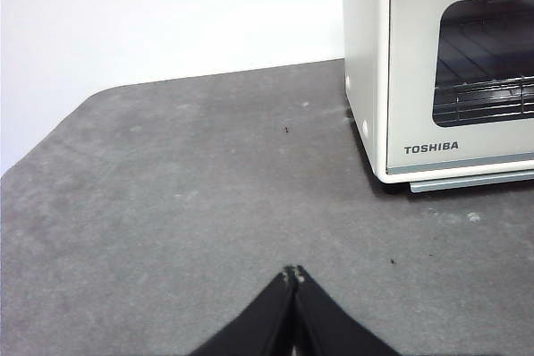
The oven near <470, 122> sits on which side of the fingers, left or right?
Right.
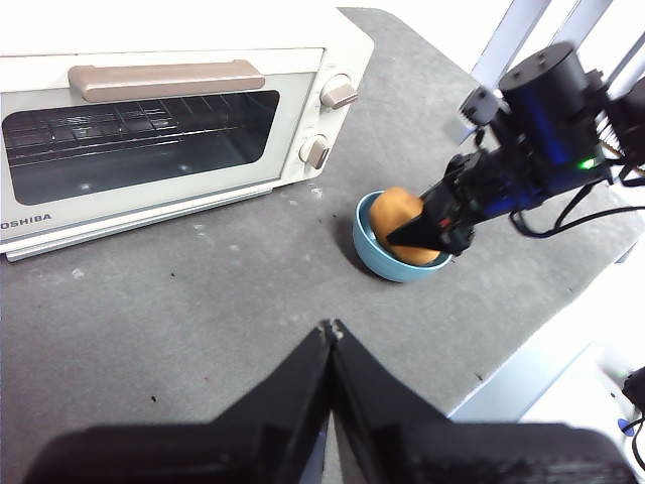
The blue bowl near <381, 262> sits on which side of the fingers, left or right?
Right.
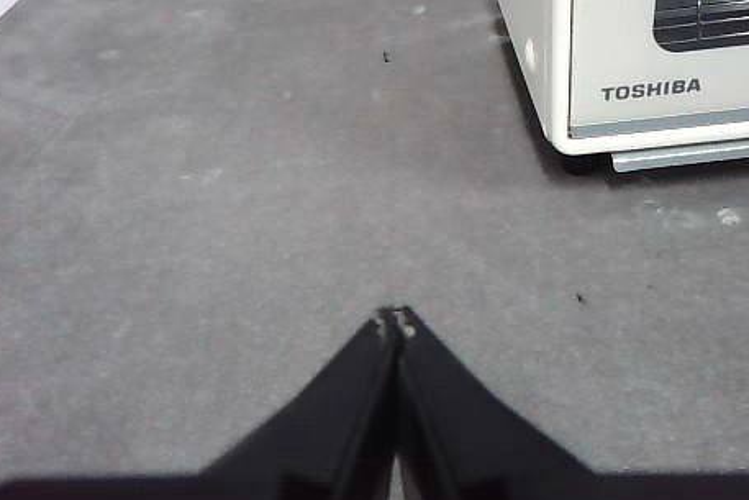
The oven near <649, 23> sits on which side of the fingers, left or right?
Right.
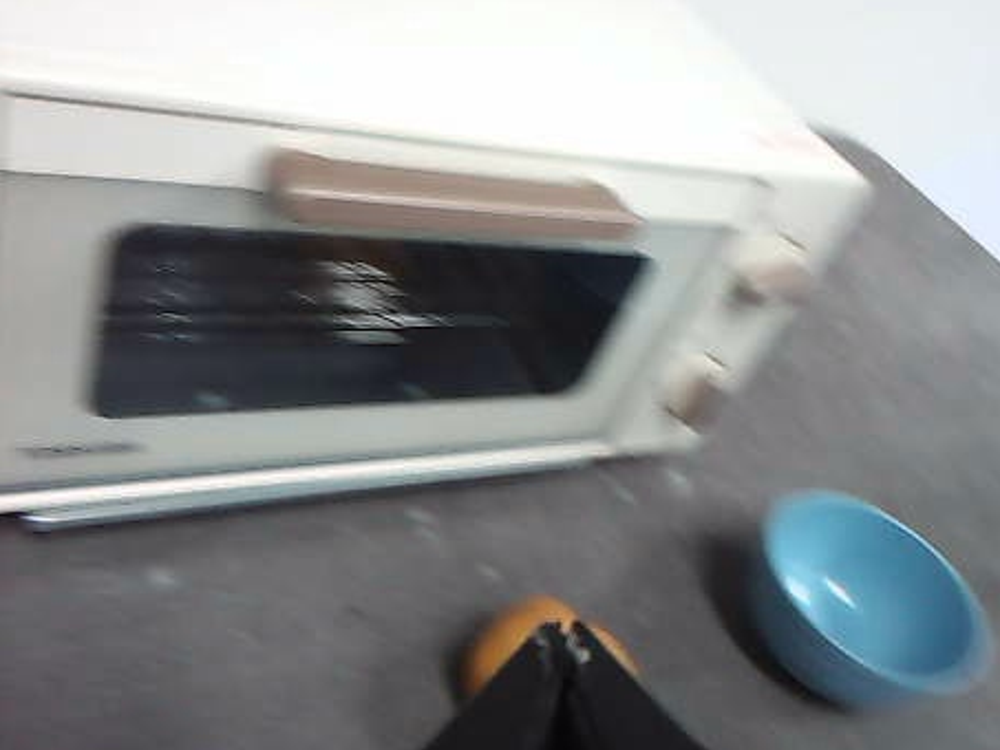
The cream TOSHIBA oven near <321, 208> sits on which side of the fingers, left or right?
Left.
